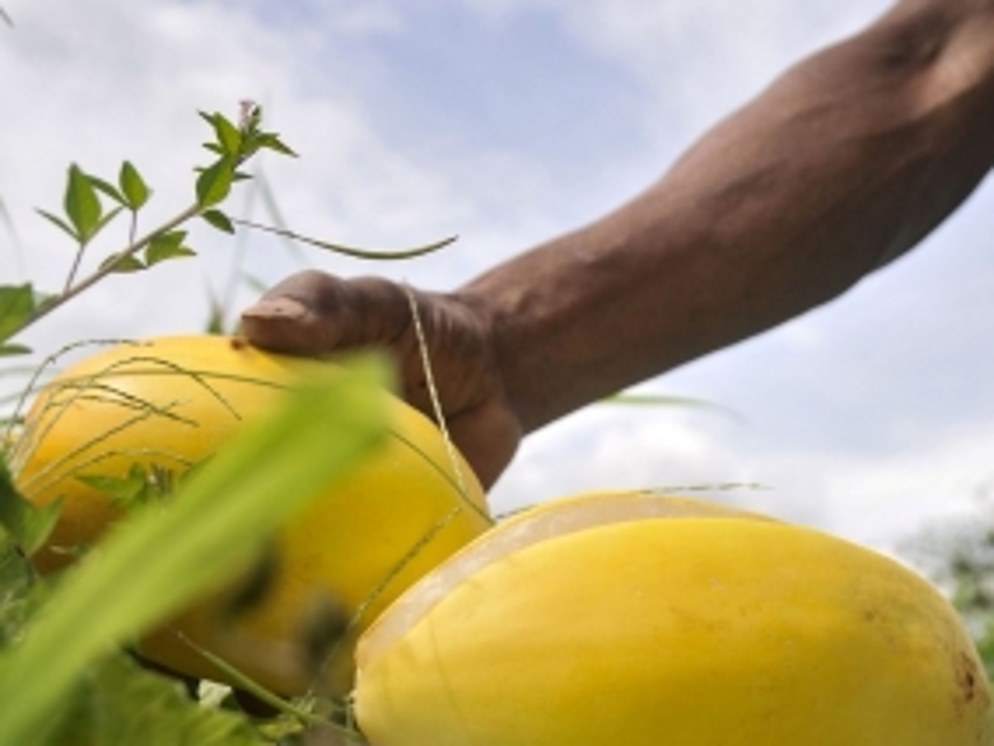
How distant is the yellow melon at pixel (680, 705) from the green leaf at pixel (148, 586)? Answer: Approximately 9.0 inches
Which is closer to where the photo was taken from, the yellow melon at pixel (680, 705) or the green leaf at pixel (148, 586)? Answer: The green leaf
